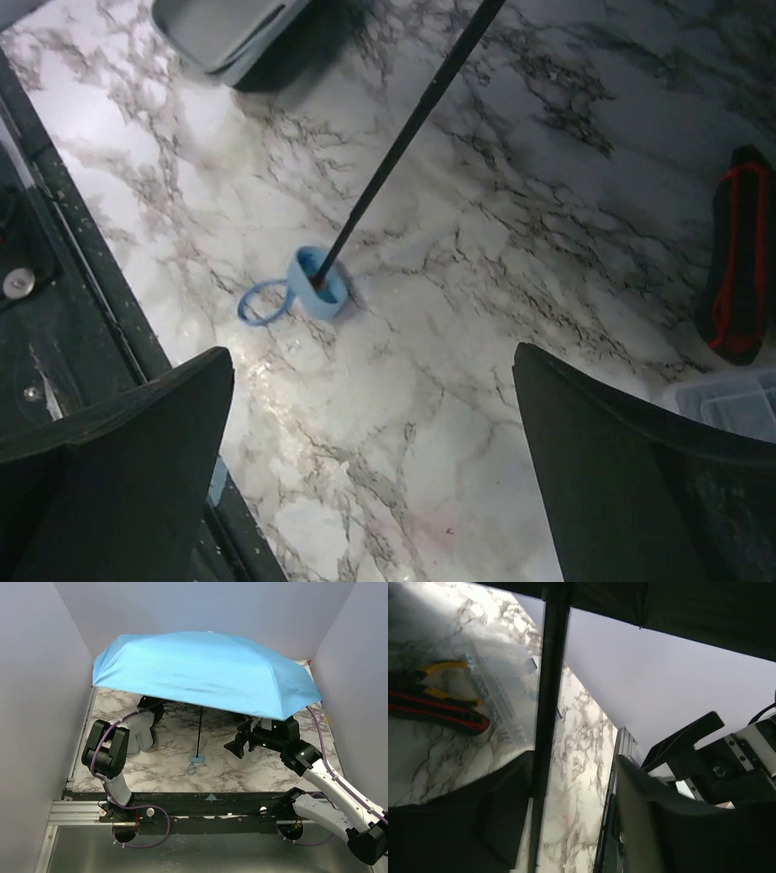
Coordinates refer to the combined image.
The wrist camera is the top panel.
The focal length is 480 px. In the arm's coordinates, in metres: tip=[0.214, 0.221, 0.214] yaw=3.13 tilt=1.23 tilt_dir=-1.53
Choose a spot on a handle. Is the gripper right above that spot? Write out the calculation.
Handle: at (246, 304)
Spot straight below the gripper: (422, 420)
Offset right in the picture ≈ -0.139 m
Offset up in the picture ≈ 0.093 m
Picture right, in the arm's axes = (cos(yaw), sin(yaw)) = (cos(3.13), sin(3.13)) = (-1.000, 0.012)
Picture up, in the arm's axes = (-sin(yaw), cos(yaw)) = (-0.012, -1.000)
Move = offset right · picture right + offset up · picture up = -0.139 · (-1.000, 0.012) + 0.093 · (-0.012, -1.000) = (0.138, -0.095) m
Target = tip + move = (0.214, 0.221) + (0.138, -0.095) = (0.352, 0.126) m
Distance to move = √(0.138² + (-0.095)²) = 0.168 m
Lined up (within 0.02 m)? 0.168 ≥ 0.02, so no
